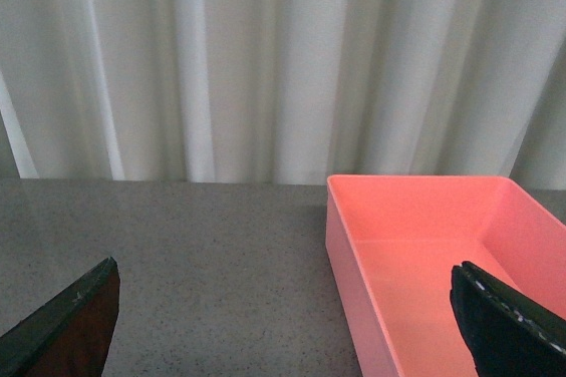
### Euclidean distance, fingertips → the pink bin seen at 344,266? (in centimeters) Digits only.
35.6

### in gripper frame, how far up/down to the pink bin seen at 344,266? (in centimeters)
down by 22.8

